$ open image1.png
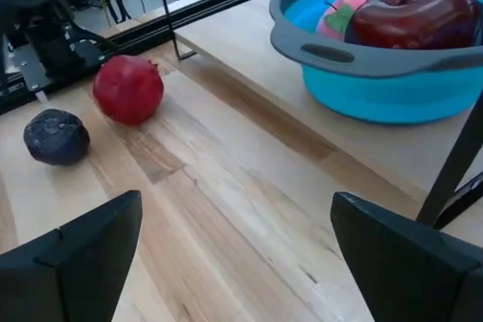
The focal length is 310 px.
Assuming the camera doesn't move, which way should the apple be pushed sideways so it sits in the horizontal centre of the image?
Left
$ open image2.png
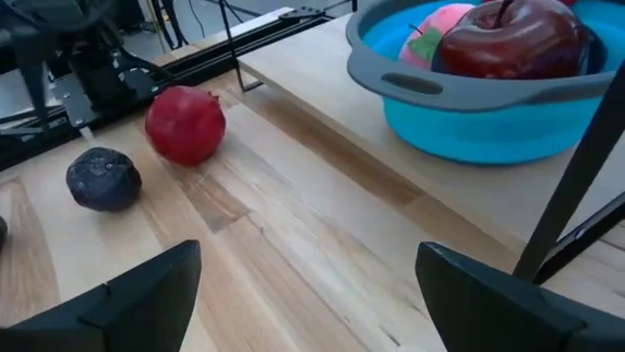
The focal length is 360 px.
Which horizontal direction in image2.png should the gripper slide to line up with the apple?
Right
